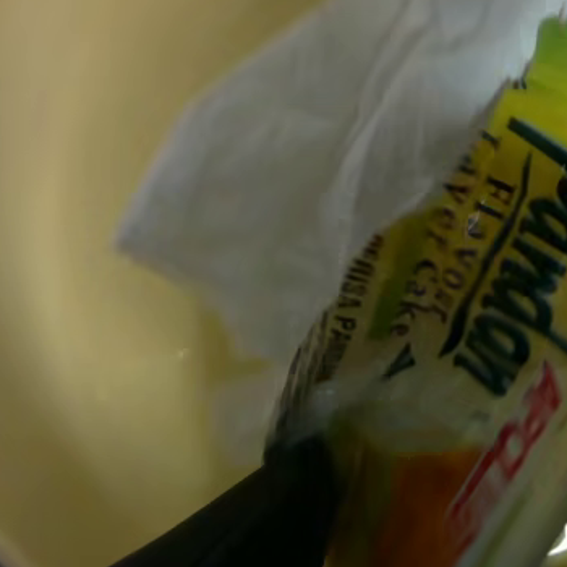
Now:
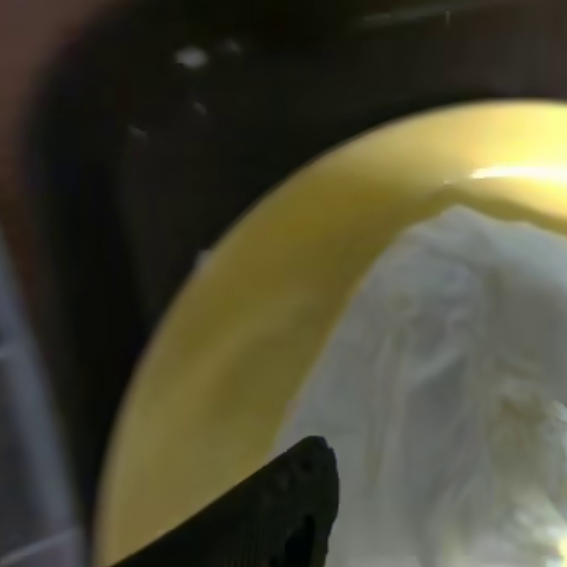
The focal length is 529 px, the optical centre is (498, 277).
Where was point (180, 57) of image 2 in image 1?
out of view
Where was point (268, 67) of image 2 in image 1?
out of view
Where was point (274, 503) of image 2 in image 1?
on the gripper
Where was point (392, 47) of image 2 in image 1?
out of view
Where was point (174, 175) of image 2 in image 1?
out of view
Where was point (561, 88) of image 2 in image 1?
out of view
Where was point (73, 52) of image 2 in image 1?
out of view
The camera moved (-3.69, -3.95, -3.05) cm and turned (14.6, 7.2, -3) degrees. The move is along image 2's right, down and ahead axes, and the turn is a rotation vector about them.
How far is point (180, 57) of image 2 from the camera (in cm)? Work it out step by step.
Same point in image 1: out of view, so can't triangulate
Depth ≈ 14.4 cm
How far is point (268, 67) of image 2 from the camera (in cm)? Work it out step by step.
Same point in image 1: out of view, so can't triangulate
Depth ≈ 14.8 cm
